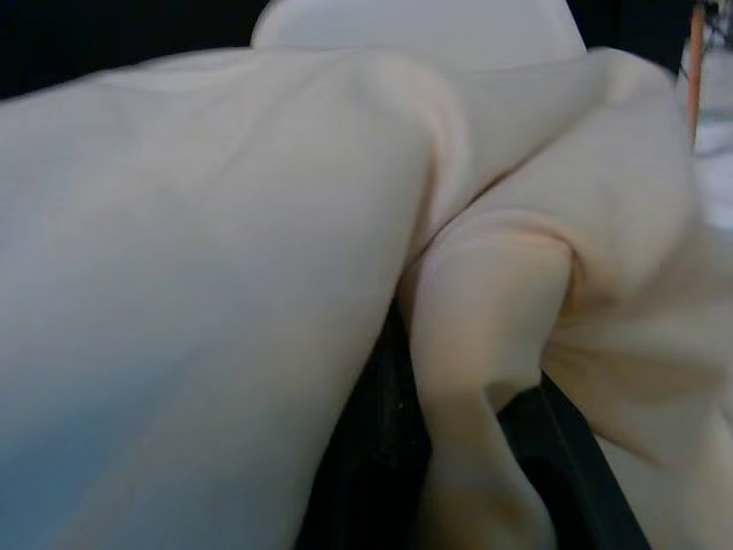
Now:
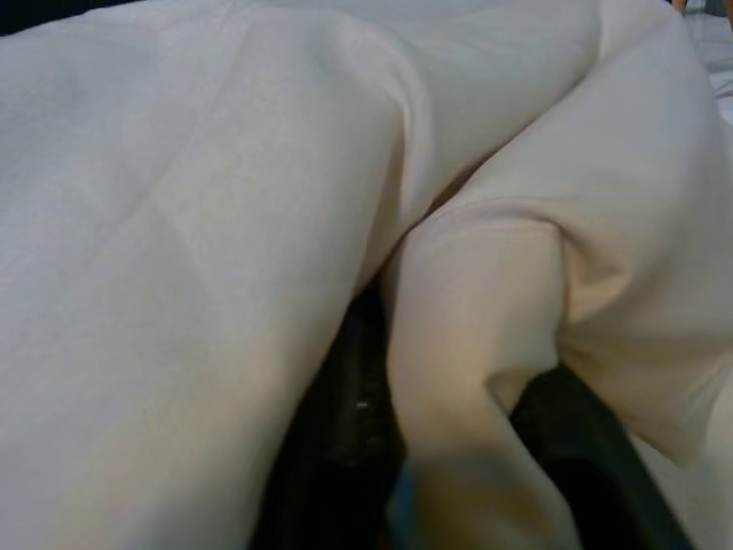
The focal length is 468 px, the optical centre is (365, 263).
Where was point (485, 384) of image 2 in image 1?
moved
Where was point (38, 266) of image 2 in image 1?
out of view
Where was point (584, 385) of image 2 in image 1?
on the gripper
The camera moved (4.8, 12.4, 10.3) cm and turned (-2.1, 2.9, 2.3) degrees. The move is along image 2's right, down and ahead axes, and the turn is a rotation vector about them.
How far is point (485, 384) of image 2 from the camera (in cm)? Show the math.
Same point in image 1: it moved, so can't triangulate
Depth ≈ 5.8 cm
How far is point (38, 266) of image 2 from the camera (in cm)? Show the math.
Same point in image 1: out of view, so can't triangulate
Depth ≈ 6.7 cm
